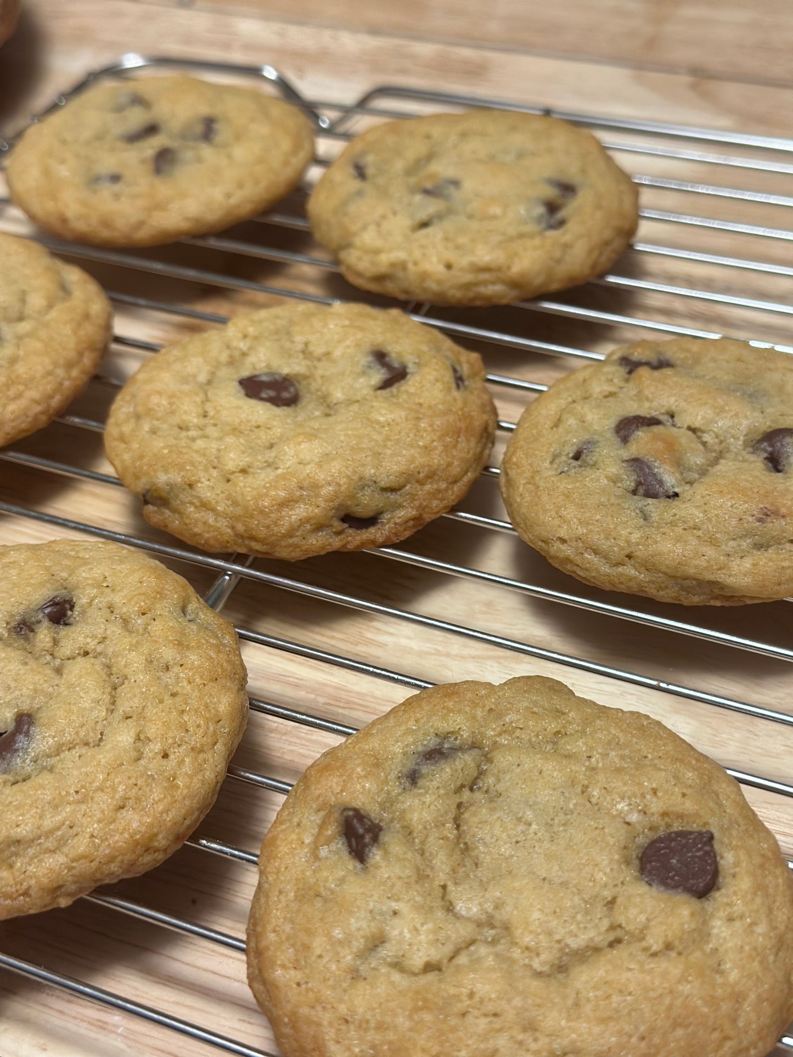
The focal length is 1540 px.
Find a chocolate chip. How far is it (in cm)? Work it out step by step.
Position in the image: (681, 863)
Edges: (639, 862), (718, 864)
Size in pixels = √((718 − 639)² + (864 − 862)²) = 79 px
Actual size ≈ 1.1 cm
Distance = focal length × actual size / size in pixels = 1540 × 1.1 / 79 = 21.4 cm
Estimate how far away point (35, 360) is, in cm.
29.4
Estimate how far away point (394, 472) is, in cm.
26.9
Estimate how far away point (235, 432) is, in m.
0.277
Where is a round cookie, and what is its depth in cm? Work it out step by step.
Position in the image: (302, 430)
Edges: (108, 449), (495, 414)
Size in pixels = √((495 − 108)² + (449 − 414)²) = 389 px
Actual size ≈ 7.0 cm
Distance = focal length × actual size / size in pixels = 1540 × 7.0 / 389 = 27.7 cm
